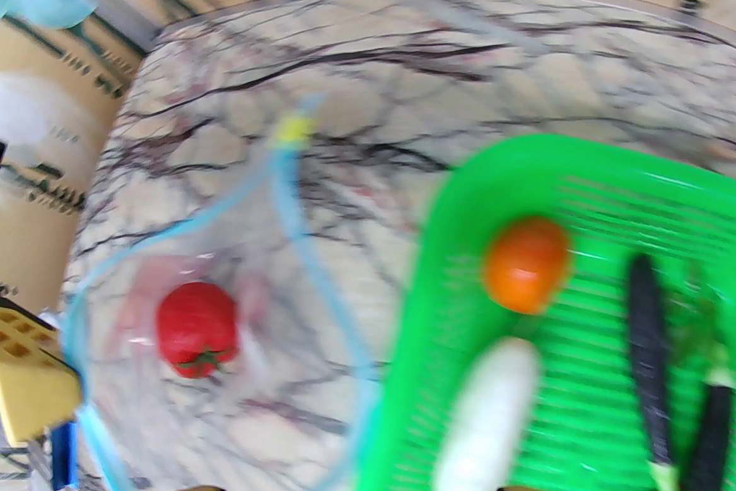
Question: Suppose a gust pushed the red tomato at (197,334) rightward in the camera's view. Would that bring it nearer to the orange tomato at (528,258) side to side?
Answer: Yes.

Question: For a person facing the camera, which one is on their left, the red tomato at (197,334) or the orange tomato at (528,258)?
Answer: The orange tomato.

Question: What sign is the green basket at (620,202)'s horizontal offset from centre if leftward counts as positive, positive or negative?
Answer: Negative.

